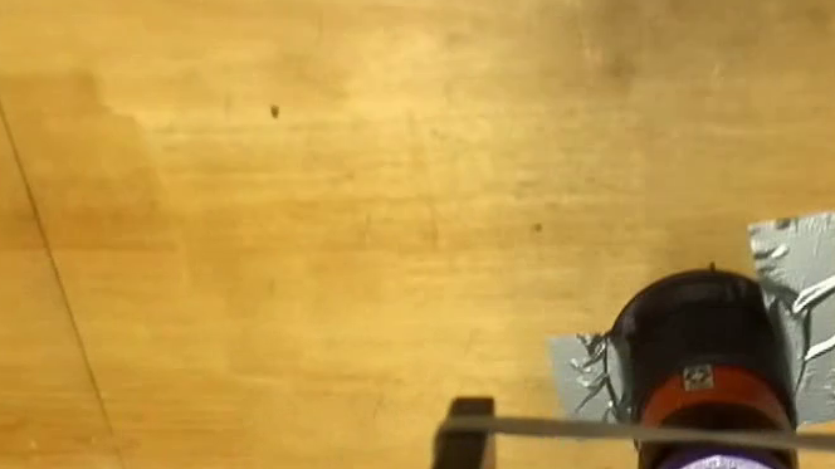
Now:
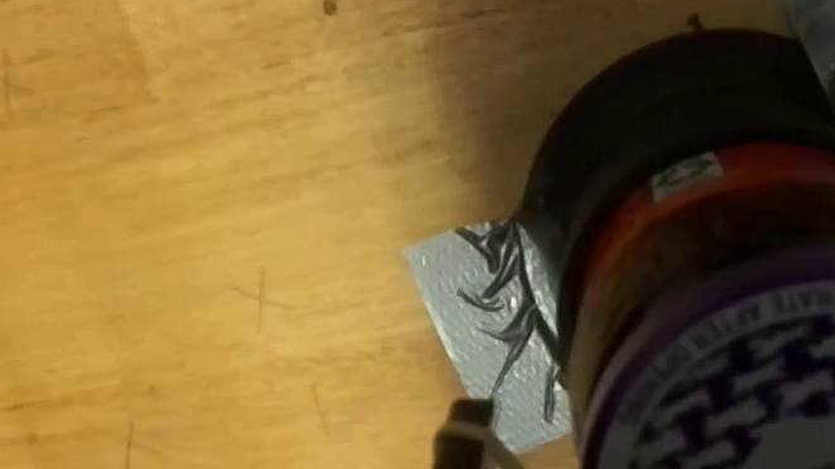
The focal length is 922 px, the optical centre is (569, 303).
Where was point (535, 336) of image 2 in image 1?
[604, 389]
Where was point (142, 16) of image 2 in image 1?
[443, 214]
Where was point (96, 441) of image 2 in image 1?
[360, 400]
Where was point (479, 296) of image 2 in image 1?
[579, 365]
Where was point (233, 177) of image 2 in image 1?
[468, 291]
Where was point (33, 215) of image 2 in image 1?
[360, 290]
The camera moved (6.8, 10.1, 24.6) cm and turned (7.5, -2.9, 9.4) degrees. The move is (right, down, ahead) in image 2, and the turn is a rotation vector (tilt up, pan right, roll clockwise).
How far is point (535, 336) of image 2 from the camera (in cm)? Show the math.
In image 1: (604, 389)
Lens distortion: small
With the camera's turn undone = (604, 389) rotated by (-7.5, 2.9, -9.4) degrees = (676, 502)
Parallax in y = 502 − 336 = 166 px
Pixels from centre = 502 − 303 = 199 px
Depth = (focal length × move down − pixels from centre × move ahead) ÷ parallax = (922 × 10.1 − 199 × 24.6) ÷ 166 = (9312.2 − 4895.4) ÷ 166 = 4416.8 ÷ 166 = 26.6 cm
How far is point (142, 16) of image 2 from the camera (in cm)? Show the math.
In image 1: (443, 214)
Lens distortion: small
With the camera's turn undone = (443, 214) rotated by (-7.5, 2.9, -9.4) degrees = (488, 352)
Parallax in x = 488 − 142 = 346 px
Pixels from centre = 488 − 569 = -81 px
Depth = (focal length × move right − pixels from centre × move ahead) ÷ parallax = (922 × 6.8 − (-81) × 24.6) ÷ 346 = (6269.6 − (-1992.6)) ÷ 346 = 8262.2 ÷ 346 = 23.9 cm
